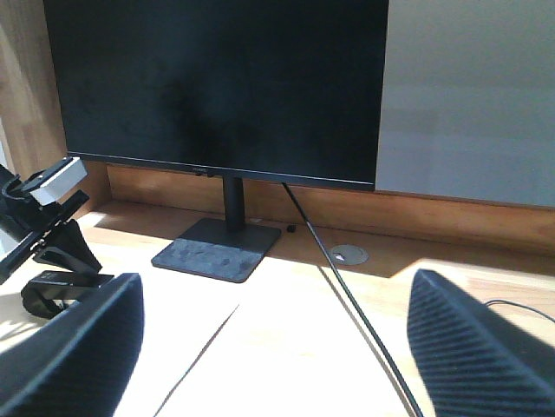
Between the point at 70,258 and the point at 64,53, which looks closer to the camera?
the point at 70,258

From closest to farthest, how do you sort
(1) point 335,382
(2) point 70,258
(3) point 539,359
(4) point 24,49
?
1. (3) point 539,359
2. (1) point 335,382
3. (2) point 70,258
4. (4) point 24,49

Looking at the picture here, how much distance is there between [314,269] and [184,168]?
0.864ft

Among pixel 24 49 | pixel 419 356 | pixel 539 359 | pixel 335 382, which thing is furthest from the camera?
pixel 24 49

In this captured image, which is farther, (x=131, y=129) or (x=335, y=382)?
(x=131, y=129)

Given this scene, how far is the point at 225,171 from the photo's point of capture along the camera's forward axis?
65.1 cm

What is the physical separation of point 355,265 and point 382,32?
0.358 m

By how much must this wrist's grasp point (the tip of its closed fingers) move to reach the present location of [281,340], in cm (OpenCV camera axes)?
(0.6, 15.3, 42.1)

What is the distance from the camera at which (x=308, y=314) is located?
23.06 inches

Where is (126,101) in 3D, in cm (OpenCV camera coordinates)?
(-23.8, -14.9, 67.8)

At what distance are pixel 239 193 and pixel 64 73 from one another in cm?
34.9

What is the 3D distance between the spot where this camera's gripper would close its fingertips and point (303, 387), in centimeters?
39.8

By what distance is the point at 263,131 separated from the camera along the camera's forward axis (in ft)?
1.993

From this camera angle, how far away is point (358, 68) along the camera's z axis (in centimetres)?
53.3

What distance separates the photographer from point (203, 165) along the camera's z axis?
0.663 m

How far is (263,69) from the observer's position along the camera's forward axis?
1.899 feet

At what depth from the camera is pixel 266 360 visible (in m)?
0.511

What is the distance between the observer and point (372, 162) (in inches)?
22.15

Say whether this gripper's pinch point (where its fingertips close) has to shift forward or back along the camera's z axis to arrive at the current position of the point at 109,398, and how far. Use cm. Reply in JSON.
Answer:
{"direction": "back", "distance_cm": 2.2}

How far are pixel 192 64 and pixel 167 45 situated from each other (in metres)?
0.047

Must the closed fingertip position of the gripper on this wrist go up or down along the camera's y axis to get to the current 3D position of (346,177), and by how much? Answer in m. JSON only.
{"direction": "up", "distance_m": 0.054}

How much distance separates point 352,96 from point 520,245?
40.5cm

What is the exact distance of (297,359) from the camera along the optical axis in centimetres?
51.1

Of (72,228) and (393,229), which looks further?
(393,229)

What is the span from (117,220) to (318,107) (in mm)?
526

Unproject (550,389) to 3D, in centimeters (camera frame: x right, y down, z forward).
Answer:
(4.2, 3.0, 6.6)

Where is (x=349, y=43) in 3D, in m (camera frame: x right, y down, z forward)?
(0.090, -0.187, 0.527)
